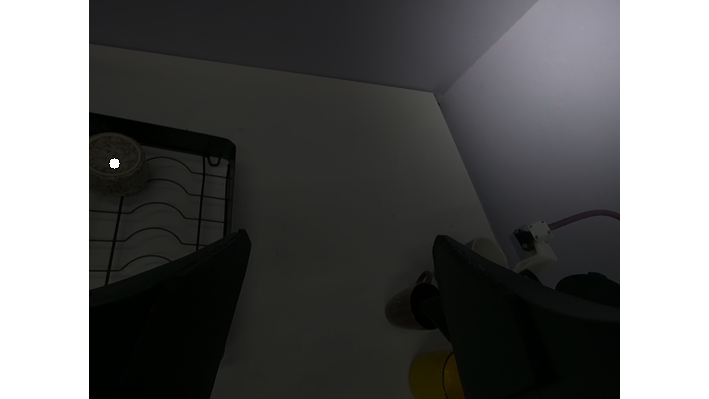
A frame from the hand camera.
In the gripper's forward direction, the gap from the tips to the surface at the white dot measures 7.3 inches.
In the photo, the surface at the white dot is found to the left of the gripper.
